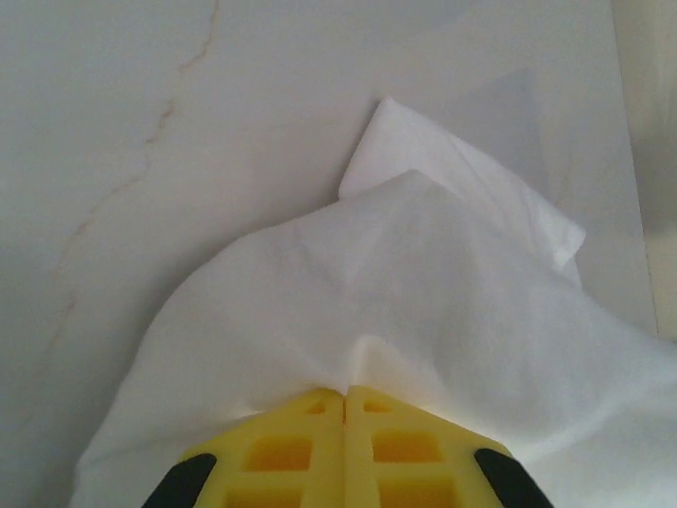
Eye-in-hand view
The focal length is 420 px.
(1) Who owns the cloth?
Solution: I can't tell from the photo who owns it.
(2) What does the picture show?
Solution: A yellow gripper with black parts at its sides is over a piece of white fabric lying on a pale, veined surface.
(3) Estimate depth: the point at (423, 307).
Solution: around 13.1 centimeters
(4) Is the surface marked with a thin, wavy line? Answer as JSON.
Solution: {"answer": "yes"}
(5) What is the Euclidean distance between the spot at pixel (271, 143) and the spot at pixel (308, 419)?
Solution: around 10.7 centimeters
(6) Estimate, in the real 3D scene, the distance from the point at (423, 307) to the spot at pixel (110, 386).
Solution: around 9.4 centimeters
